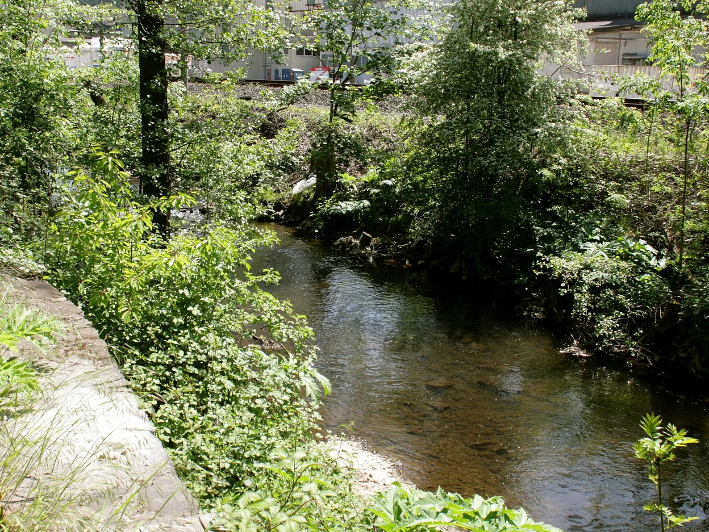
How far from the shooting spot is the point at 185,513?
2849 mm

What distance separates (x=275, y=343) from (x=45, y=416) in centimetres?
521

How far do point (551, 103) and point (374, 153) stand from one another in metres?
5.30

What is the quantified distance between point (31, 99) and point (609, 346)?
30.2ft

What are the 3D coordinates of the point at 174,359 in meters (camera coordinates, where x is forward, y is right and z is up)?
(4.97, -1.48, -0.77)

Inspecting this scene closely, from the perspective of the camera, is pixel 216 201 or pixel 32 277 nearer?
pixel 32 277

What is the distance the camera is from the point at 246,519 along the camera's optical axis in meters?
2.65

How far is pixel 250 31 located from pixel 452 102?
19.3 ft

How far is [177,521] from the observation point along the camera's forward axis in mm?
2724

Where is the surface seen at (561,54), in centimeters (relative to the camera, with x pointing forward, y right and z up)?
(1294, 432, 441)

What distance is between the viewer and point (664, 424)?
783 centimetres

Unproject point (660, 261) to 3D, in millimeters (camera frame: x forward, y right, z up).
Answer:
(10171, 5002, 77)

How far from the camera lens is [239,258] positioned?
6.08m

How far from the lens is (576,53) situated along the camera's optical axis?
13119 millimetres

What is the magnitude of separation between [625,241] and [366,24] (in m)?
8.84

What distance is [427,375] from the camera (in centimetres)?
867

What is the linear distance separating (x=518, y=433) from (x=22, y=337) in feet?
18.4

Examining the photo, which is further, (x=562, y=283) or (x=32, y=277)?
(x=562, y=283)

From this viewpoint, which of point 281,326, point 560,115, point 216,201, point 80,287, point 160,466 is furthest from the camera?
point 560,115

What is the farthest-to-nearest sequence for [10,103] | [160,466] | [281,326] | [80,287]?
[10,103]
[281,326]
[80,287]
[160,466]

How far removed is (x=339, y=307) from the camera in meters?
11.2

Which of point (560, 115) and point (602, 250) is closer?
point (602, 250)

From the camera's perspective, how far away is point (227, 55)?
28.8ft
